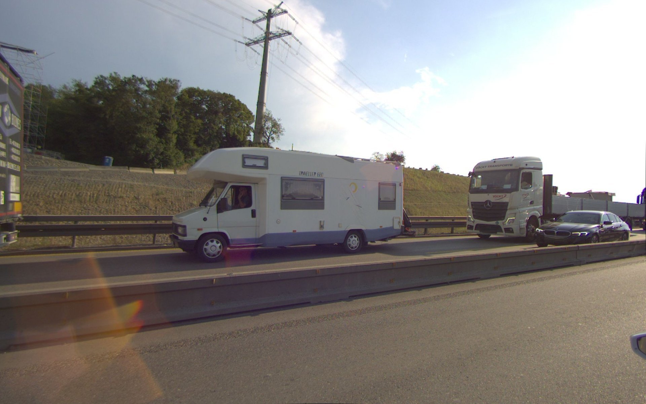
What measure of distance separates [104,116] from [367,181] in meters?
89.0

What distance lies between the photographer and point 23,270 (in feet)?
20.8

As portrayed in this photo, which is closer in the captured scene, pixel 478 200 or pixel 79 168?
pixel 478 200

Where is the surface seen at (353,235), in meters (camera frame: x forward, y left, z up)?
(9.99, -0.84, -0.89)

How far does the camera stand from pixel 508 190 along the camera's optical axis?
14.1 m

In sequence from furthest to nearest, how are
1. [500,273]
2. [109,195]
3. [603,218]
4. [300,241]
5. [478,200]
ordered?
[109,195] > [478,200] > [603,218] > [300,241] > [500,273]

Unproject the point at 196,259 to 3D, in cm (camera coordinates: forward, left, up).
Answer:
(786, 305, -126)

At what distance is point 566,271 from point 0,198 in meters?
12.3

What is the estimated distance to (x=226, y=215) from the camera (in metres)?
8.08

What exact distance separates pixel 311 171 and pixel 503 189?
31.2 feet

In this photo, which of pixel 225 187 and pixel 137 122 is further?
pixel 137 122

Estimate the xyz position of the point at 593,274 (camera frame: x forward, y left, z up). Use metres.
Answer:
(7.45, -6.02, -1.51)

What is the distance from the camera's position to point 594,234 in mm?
11951

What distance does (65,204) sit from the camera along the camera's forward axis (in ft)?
166

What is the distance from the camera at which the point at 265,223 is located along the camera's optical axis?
8.45 m

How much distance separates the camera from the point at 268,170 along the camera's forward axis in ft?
27.7

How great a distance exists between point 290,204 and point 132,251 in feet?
14.1

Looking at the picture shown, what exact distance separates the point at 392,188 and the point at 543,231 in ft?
21.5

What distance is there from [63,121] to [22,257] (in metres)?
92.5

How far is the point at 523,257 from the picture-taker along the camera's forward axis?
7.88 m

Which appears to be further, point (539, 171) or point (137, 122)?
point (137, 122)

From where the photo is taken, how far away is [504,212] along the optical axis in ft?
46.6

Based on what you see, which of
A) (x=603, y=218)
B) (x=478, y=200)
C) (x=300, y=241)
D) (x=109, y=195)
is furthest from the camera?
(x=109, y=195)
